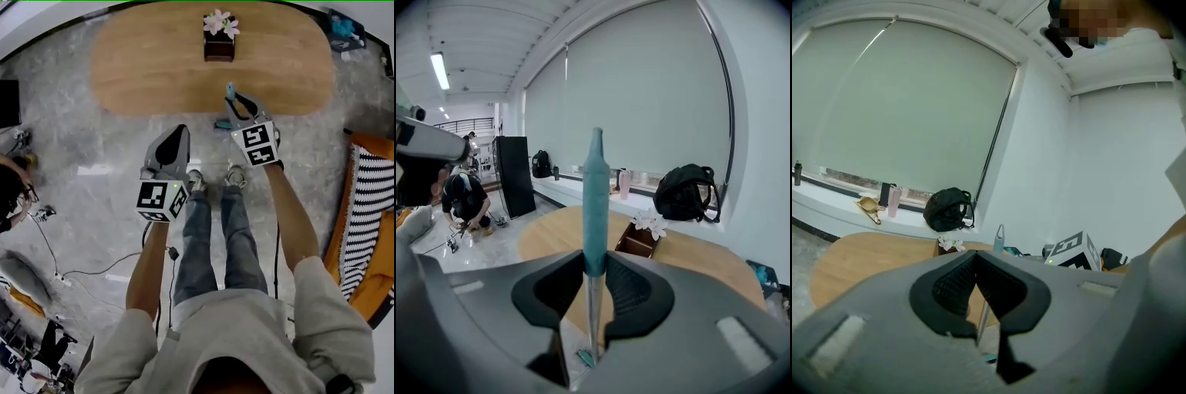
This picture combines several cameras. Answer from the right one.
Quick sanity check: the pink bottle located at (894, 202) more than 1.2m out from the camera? No
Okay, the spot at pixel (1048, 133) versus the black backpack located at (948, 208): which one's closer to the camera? black backpack located at (948, 208)
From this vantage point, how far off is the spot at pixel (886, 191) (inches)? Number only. 31.0
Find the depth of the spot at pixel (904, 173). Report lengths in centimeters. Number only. 82.7
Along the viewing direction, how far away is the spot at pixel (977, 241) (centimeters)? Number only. 108.8
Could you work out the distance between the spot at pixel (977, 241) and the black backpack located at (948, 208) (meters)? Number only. 0.469
